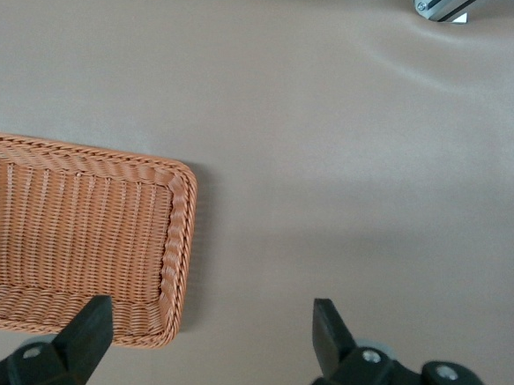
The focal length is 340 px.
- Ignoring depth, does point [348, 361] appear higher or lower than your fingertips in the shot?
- Lower
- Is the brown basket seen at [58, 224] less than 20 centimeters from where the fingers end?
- Nope
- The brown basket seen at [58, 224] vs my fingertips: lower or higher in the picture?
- Higher
